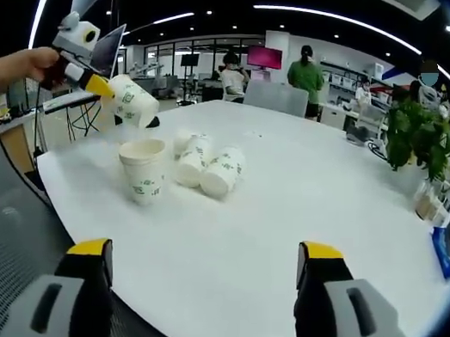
Which way does the upright cup at pixel (142, 169) travel if it's shoved inward, toward the photo's middle, right or left?
Answer: right
Taking image rows numbered from the top, is the row of the paper cup at pixel (132, 101) minus the row of the upright cup at pixel (142, 169) positive or negative?
Answer: negative
